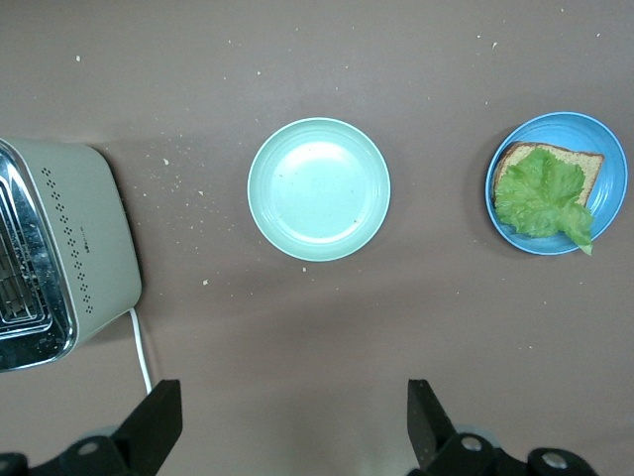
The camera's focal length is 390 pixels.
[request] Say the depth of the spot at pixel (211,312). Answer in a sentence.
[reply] The camera is separated from the spot at pixel (211,312) by 0.587m.
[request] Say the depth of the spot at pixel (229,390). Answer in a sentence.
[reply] The camera is separated from the spot at pixel (229,390) by 0.610m.
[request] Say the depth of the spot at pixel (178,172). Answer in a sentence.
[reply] The camera is separated from the spot at pixel (178,172) by 0.548m.
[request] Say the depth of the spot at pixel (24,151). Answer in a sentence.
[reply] The camera is separated from the spot at pixel (24,151) by 0.389m.
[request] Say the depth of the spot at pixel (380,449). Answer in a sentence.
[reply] The camera is separated from the spot at pixel (380,449) by 0.630m.
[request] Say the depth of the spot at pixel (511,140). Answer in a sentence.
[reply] The camera is separated from the spot at pixel (511,140) by 0.536m.
